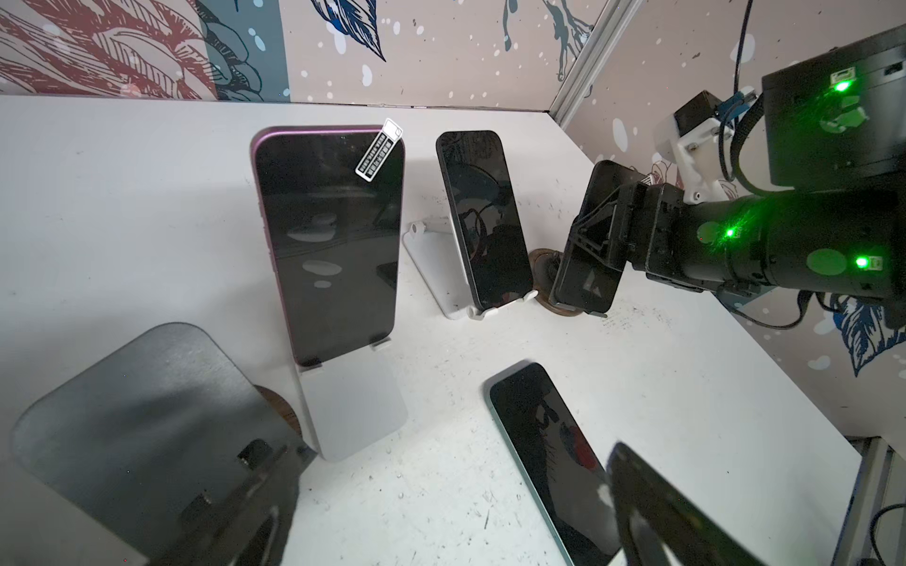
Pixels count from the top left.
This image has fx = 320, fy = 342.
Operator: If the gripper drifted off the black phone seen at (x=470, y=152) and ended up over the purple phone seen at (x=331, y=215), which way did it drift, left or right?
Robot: left
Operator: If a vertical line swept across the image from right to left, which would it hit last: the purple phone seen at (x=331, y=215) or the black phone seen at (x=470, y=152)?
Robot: the purple phone
